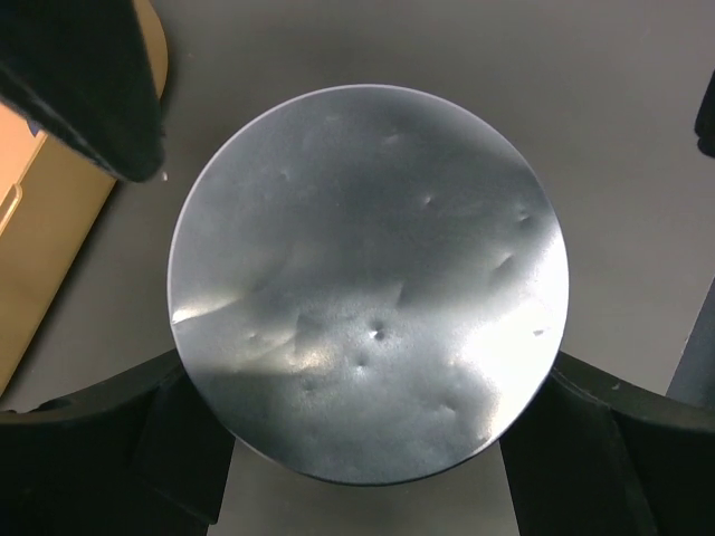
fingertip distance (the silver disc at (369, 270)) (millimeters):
68
